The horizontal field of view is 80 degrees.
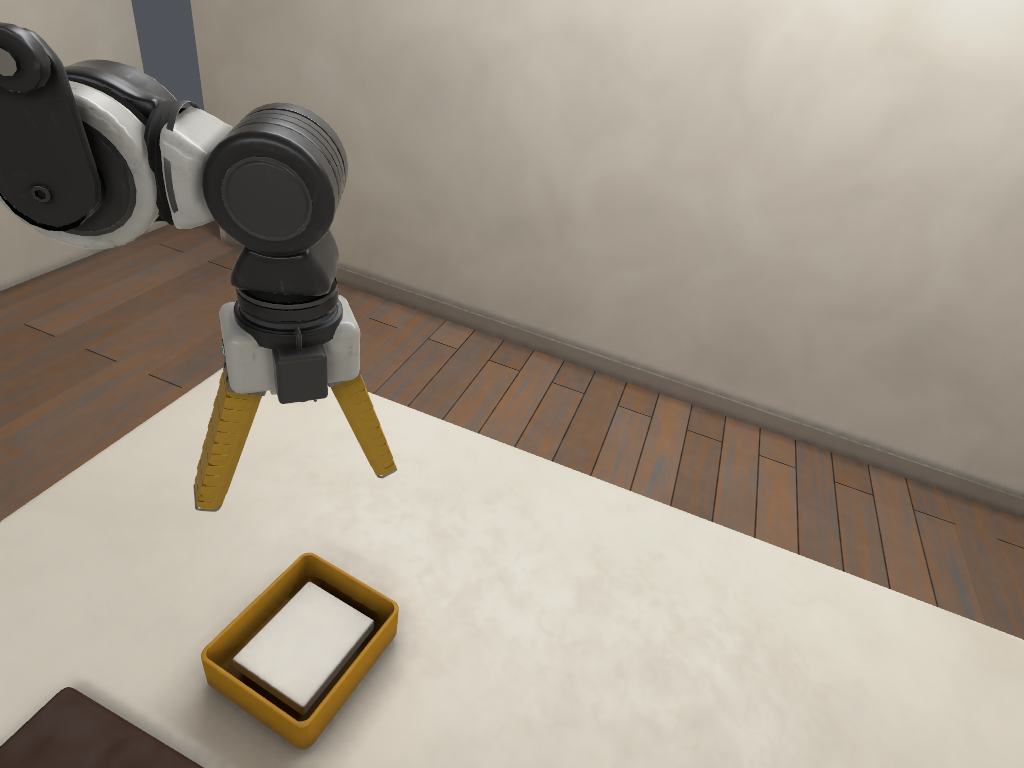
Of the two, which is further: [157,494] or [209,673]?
[157,494]

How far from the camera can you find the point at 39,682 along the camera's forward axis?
62.6 cm

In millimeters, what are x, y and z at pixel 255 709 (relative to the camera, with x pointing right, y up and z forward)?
(-256, -325, 612)

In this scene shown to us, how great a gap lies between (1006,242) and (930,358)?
1.411ft

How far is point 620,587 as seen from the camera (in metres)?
0.834

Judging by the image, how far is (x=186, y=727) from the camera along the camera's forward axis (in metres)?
0.615

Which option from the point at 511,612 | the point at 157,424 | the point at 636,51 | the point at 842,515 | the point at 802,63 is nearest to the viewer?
the point at 511,612

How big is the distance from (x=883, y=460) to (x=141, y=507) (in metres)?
2.467

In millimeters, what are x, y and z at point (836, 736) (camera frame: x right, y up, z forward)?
(379, -412, 717)

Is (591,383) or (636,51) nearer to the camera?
(636,51)

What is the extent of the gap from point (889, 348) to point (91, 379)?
274.9 centimetres

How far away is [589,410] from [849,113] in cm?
127.9

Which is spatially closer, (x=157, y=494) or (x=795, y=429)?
(x=157, y=494)

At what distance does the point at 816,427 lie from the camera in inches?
94.66

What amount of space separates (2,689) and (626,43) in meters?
2.114

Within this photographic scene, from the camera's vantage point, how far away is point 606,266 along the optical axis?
236.1cm

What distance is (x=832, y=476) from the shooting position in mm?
2298

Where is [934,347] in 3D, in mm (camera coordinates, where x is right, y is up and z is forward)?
(1447, 125, 2099)

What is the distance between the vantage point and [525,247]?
7.998 feet

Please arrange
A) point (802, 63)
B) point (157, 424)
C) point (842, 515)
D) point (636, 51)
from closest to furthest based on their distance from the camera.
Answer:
point (157, 424) < point (802, 63) < point (636, 51) < point (842, 515)

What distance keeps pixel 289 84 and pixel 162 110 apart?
2440 mm

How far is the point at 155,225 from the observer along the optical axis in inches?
116.48

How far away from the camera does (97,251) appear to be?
2713 mm
